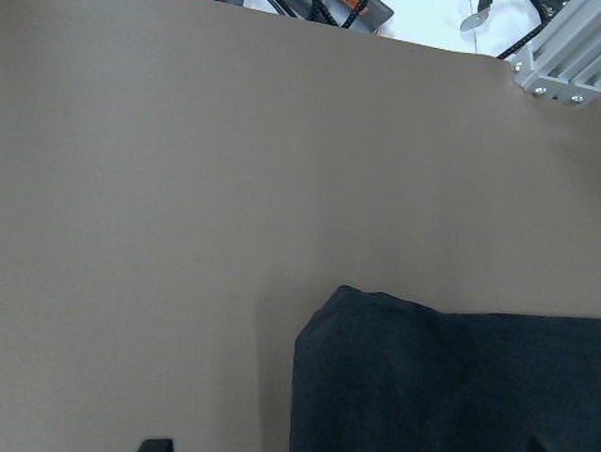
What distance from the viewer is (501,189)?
439mm

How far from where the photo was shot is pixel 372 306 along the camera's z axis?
14.08 inches

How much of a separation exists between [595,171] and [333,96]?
224mm

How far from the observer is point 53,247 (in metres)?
0.330

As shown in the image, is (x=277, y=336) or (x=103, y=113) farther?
(x=103, y=113)

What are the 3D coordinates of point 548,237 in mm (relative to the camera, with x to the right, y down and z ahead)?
(183, 8, 431)

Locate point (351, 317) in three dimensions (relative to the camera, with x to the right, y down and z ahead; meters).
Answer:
(0.031, 0.055, 0.350)

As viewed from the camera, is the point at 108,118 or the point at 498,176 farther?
the point at 498,176

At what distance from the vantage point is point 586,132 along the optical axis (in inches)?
19.33

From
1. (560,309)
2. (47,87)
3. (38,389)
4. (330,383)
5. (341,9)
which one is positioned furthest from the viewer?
(341,9)

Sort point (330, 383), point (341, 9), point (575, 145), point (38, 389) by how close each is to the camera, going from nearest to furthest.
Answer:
1. point (38, 389)
2. point (330, 383)
3. point (575, 145)
4. point (341, 9)

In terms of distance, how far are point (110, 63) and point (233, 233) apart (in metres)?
0.145

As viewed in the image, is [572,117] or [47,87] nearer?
[47,87]

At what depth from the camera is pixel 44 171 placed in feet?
1.144

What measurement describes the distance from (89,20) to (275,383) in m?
0.274

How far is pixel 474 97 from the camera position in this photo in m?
0.473

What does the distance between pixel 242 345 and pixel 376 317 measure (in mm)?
83

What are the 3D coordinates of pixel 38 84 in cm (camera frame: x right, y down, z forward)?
(-16.6, -8.9, 37.3)

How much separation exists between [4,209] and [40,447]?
133mm

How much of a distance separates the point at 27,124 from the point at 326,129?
0.641 ft

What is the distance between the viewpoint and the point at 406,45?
47.5cm

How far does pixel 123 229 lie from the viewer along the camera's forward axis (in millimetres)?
346

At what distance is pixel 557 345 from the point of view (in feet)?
1.272
